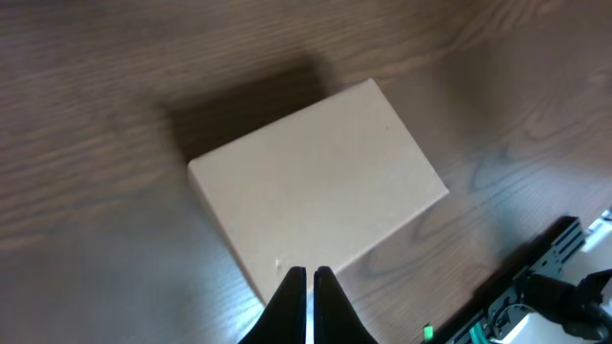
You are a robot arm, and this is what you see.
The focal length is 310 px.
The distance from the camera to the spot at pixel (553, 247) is 0.56 m.
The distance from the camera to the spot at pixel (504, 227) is 0.54 m.
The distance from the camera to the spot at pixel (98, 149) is 0.30 m.
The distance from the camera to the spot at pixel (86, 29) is 0.30 m.
